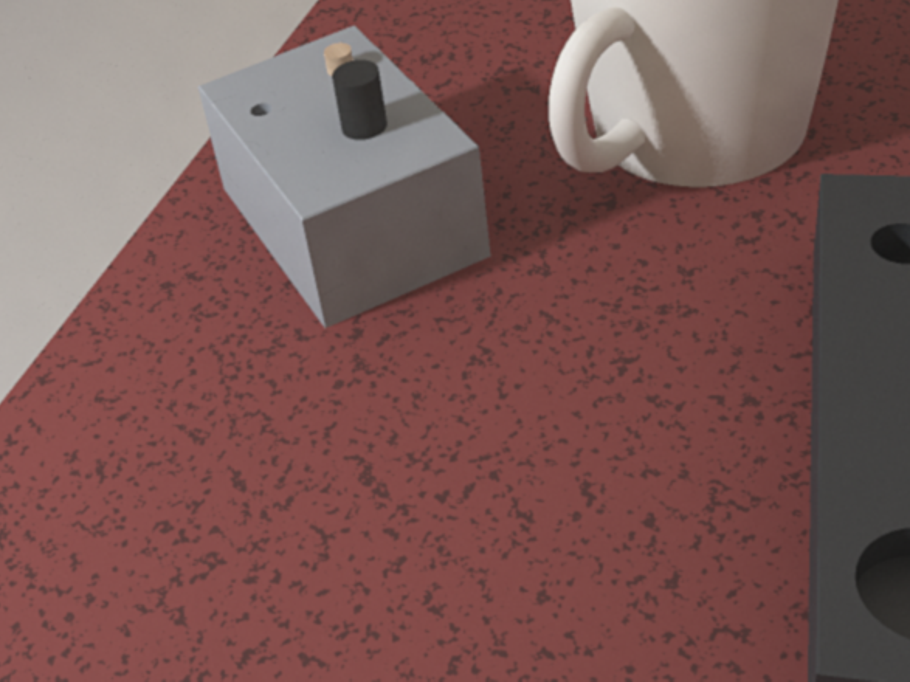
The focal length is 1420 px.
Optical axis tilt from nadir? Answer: 46°
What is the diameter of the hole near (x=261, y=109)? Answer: 7 millimeters
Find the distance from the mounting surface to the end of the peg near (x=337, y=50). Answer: 7 millimeters
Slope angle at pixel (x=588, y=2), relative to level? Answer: 86°
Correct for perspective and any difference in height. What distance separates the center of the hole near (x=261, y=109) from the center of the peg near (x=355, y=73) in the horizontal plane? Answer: 36 millimeters
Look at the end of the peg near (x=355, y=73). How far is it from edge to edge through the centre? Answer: 14 millimeters
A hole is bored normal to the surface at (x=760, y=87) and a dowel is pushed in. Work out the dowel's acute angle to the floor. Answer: 6°
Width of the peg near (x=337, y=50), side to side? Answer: 9 millimeters
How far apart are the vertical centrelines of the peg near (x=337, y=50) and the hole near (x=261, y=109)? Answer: 30 millimeters
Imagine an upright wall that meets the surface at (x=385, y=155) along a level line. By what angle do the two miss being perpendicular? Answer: 0°
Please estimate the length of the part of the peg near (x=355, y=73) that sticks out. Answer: 19 millimeters
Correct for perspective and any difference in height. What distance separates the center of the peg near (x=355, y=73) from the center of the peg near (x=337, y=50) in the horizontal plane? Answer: 33 millimeters
